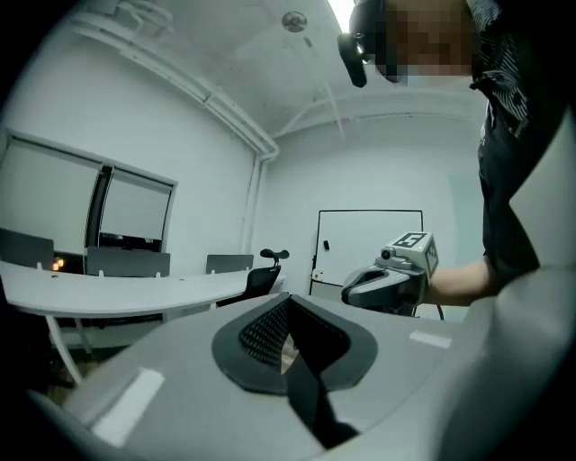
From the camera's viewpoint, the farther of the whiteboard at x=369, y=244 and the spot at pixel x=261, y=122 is the spot at pixel x=261, y=122.
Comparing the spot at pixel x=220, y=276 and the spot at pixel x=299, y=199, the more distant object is the spot at pixel x=299, y=199.
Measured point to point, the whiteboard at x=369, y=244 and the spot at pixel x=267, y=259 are 1.50 meters apart.
